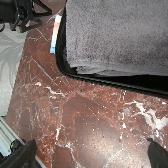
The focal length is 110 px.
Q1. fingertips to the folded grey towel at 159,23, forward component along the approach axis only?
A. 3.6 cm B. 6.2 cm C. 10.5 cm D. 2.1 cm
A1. C

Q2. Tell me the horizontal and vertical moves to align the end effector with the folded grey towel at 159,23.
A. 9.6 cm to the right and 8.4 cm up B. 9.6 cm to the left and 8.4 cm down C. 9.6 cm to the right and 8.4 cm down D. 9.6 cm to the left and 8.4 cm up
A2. A

